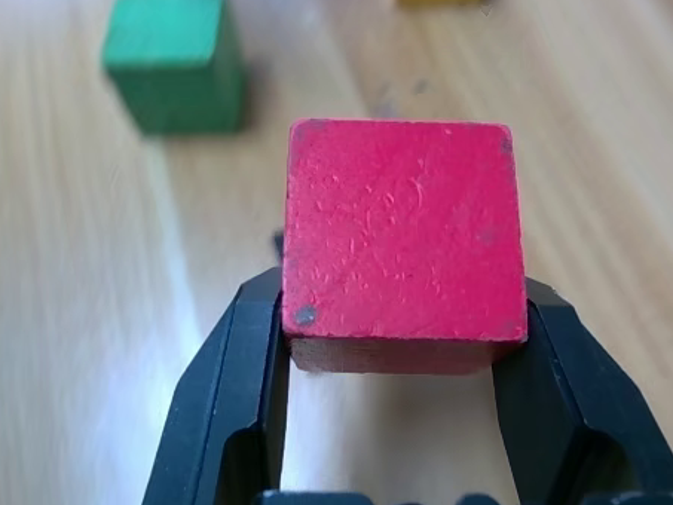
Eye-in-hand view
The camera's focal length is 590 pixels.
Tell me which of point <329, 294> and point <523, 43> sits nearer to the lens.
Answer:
That would be point <329, 294>.
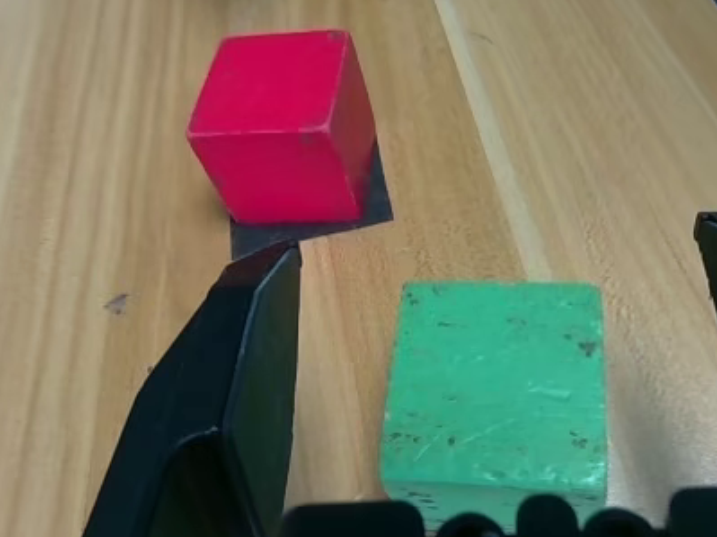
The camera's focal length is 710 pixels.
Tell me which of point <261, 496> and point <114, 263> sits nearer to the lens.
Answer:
That would be point <261, 496>.
